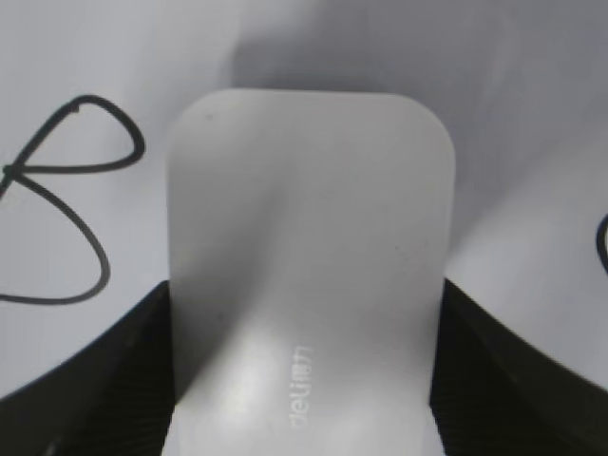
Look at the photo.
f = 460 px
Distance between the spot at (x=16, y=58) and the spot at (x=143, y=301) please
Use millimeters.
89mm
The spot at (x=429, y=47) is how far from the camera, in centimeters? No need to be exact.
13cm
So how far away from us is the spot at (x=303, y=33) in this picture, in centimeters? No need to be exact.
13cm
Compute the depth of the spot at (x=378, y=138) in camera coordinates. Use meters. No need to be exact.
0.10m
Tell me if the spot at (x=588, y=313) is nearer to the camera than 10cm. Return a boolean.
false
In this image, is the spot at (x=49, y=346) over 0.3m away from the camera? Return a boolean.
false
